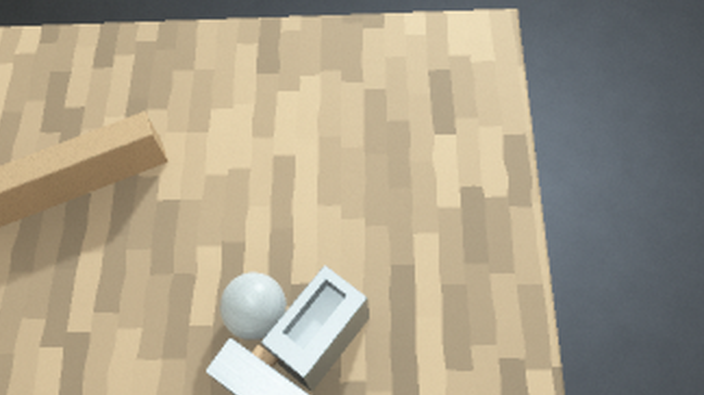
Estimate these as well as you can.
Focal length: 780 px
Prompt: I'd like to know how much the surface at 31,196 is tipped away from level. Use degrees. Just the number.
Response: 90

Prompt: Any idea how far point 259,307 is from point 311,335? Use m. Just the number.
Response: 0.037

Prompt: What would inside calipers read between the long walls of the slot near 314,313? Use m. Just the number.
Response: 0.017

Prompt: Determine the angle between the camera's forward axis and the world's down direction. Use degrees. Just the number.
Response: 23

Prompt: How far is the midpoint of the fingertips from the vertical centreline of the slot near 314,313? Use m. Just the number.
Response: 0.129

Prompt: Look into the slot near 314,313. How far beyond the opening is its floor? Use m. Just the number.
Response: 0.014

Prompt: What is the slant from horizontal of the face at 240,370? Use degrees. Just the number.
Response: 0

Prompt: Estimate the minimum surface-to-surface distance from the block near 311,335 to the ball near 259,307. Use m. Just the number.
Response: 0.005

